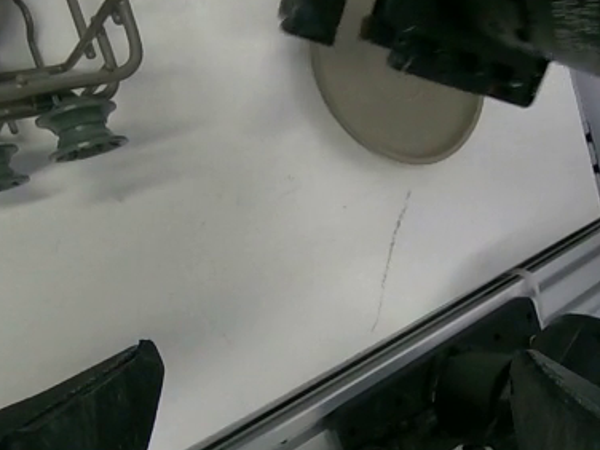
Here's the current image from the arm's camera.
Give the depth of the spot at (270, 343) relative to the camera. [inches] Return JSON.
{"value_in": 14}
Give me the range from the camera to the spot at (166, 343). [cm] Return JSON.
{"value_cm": 34}
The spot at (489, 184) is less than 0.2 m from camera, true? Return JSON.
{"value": false}
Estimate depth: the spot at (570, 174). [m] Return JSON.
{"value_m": 0.52}
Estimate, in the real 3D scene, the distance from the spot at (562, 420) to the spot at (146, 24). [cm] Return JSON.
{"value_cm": 31}
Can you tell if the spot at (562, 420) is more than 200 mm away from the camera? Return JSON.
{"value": false}
